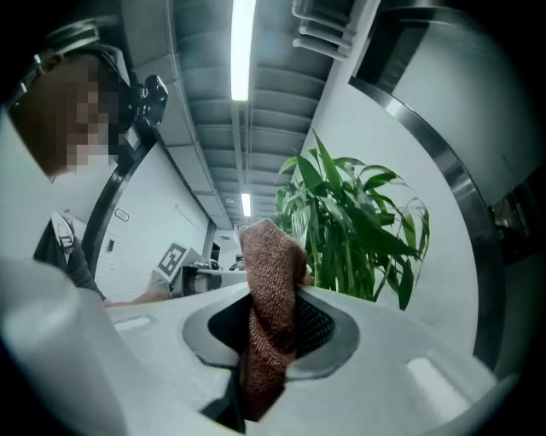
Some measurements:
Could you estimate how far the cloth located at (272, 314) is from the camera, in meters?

0.07 m

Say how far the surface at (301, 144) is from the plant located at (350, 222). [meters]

2.20 m

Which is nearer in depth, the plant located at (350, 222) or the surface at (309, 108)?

the plant located at (350, 222)

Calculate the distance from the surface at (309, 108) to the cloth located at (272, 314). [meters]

2.18 m

